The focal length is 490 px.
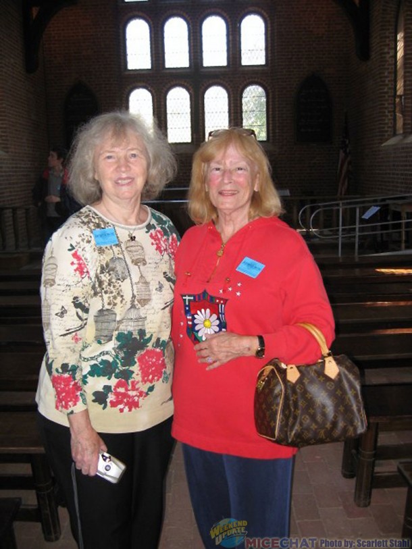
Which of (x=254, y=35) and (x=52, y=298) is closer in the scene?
(x=52, y=298)

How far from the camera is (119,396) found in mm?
1622

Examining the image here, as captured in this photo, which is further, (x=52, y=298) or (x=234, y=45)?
(x=234, y=45)

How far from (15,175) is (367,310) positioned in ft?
25.2

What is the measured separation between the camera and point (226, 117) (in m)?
12.7

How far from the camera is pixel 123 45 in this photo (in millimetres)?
12328

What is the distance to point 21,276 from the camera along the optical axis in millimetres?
5926

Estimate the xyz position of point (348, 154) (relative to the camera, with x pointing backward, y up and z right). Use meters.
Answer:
(-10.85, 2.66, 3.16)

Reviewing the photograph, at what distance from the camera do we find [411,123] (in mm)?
8516

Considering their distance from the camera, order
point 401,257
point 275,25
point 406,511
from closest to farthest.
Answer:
1. point 406,511
2. point 401,257
3. point 275,25

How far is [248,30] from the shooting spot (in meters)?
12.2

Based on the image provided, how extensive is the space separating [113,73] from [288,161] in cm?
488

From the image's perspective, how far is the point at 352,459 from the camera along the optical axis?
10.1 feet

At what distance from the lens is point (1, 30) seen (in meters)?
9.12

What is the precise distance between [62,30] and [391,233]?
938cm

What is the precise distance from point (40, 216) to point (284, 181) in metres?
7.11

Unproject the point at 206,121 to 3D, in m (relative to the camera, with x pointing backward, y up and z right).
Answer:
(-12.72, 3.96, 0.01)

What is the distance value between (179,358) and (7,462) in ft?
5.41

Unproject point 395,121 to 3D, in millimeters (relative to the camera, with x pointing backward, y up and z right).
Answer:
(-9344, 2909, 3611)

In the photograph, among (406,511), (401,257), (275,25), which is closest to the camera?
(406,511)

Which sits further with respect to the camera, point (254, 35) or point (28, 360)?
point (254, 35)

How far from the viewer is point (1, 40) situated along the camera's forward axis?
9.06 meters

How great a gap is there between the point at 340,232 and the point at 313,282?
194 inches
